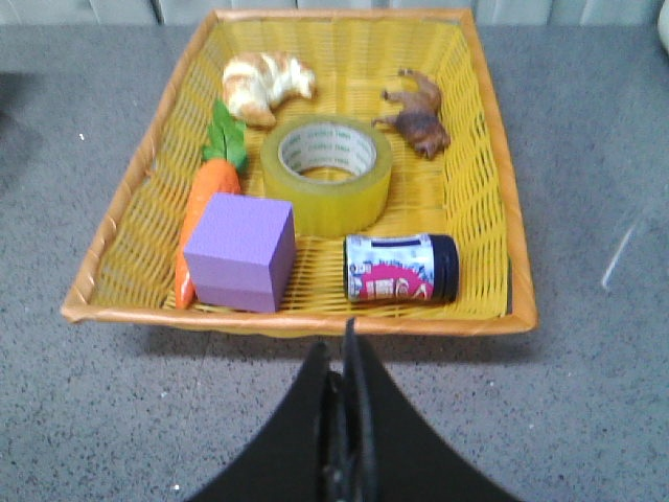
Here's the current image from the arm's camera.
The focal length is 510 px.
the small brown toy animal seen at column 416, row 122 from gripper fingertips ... 39.7 cm
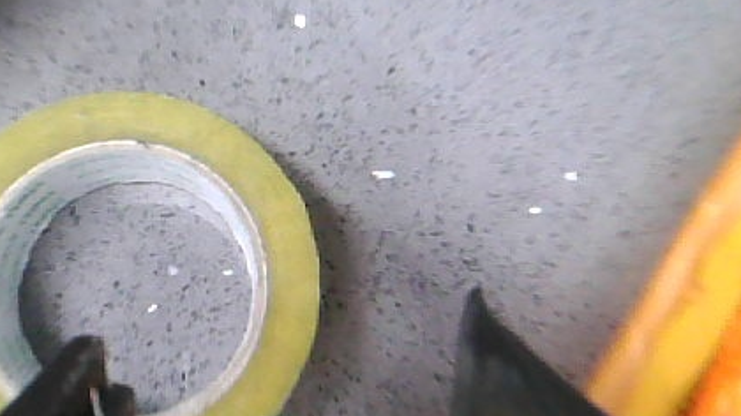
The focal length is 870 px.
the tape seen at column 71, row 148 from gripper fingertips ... 14.5 cm
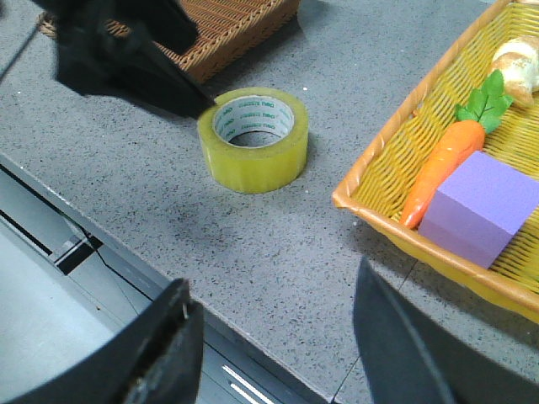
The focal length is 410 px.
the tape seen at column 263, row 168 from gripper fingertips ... 27.7 cm
